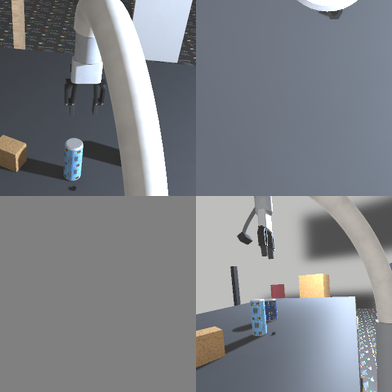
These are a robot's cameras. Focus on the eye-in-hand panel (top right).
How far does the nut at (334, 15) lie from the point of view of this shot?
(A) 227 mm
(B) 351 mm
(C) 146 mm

B

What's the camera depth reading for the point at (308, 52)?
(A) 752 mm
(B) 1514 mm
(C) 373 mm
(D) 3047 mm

C

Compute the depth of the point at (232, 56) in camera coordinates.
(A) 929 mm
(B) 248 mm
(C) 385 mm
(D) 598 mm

C

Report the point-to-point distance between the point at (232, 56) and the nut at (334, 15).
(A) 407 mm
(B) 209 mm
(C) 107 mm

C

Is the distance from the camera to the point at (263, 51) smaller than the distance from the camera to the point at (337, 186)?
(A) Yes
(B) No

A

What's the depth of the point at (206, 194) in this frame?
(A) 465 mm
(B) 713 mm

A

